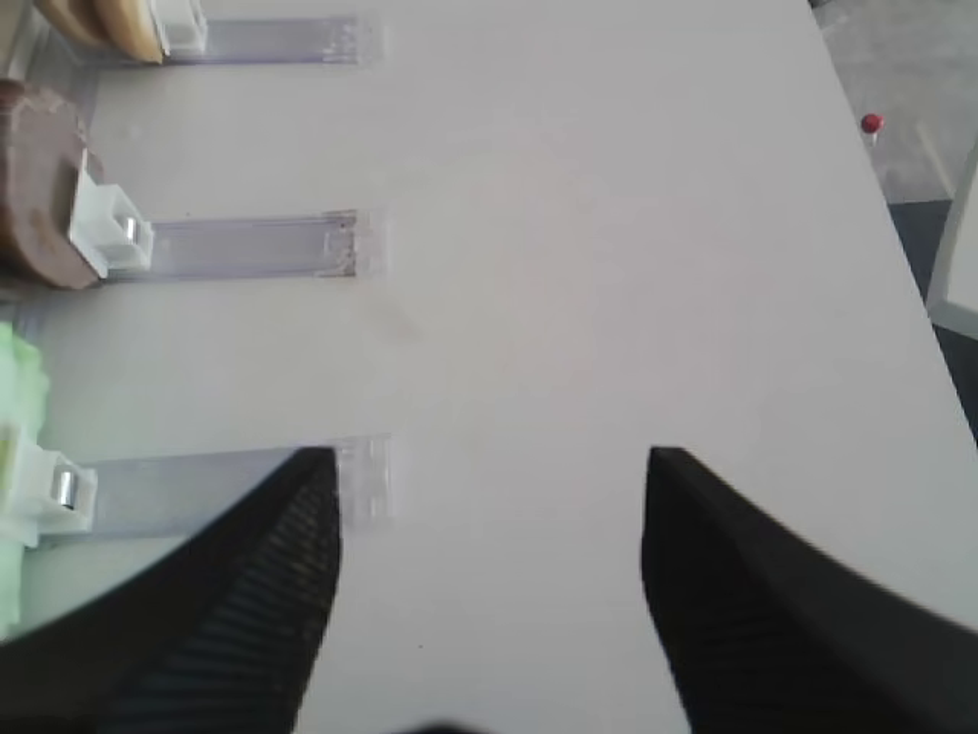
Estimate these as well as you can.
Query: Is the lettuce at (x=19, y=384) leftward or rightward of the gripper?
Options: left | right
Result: left
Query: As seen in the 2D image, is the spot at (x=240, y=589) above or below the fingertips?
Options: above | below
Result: below
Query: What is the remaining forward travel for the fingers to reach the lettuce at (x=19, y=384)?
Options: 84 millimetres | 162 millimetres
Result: 162 millimetres
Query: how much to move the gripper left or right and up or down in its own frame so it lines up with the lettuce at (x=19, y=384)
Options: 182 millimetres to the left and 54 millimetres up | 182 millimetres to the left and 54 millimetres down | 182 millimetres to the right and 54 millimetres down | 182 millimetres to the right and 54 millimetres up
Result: 182 millimetres to the left and 54 millimetres down
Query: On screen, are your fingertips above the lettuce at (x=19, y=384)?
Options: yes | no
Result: no
